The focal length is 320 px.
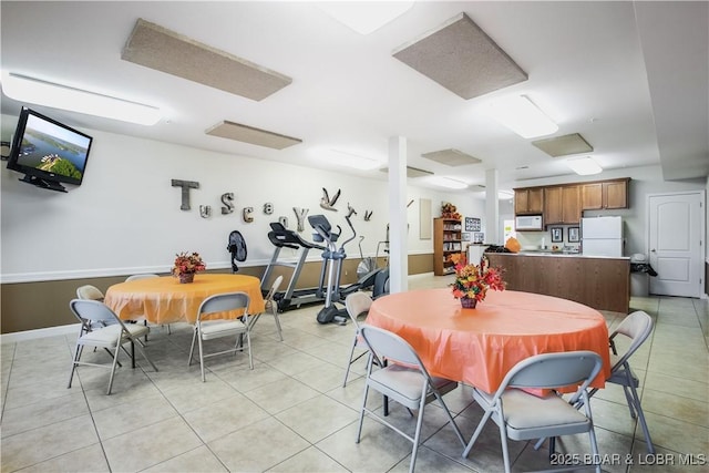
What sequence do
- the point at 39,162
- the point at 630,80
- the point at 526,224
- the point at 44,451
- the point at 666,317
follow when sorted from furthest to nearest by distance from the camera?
the point at 526,224 → the point at 666,317 → the point at 39,162 → the point at 630,80 → the point at 44,451

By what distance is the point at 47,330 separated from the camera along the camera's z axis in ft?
14.0

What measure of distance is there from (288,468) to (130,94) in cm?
382

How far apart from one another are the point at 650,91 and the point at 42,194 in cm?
672

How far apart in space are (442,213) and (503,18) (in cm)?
885

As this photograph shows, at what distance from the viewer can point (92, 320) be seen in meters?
2.95

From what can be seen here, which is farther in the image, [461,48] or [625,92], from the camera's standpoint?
[625,92]

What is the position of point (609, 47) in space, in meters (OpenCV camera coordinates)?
(1.99, -1.47, 2.52)

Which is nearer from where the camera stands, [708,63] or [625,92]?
[708,63]

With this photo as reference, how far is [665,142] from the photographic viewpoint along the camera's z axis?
13.6 ft

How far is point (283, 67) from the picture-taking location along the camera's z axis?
2.87m

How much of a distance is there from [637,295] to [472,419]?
6931 millimetres

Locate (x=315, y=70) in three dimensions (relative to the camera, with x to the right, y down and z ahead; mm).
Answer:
(-356, -1505, 2932)

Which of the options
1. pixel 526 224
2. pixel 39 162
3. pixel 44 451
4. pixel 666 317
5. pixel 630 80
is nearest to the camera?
pixel 44 451

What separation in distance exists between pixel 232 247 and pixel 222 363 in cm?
271

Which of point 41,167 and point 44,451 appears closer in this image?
point 44,451

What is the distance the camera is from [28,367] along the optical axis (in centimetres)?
333

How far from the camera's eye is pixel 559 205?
26.1 ft

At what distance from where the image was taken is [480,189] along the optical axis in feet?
35.0

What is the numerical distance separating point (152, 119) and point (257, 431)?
12.2 ft

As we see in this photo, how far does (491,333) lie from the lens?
178 centimetres

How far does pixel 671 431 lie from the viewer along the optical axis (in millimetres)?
2219

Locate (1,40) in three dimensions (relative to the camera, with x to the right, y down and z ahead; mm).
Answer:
(-2699, -1500, 2477)
